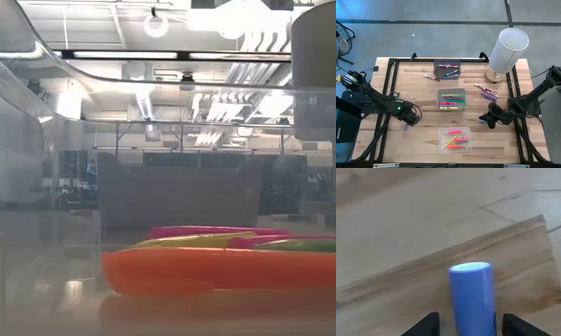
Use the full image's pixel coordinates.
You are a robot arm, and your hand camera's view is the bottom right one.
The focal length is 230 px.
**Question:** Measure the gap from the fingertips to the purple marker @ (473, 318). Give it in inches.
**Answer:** The fingertips are 0.7 inches from the purple marker @ (473, 318).

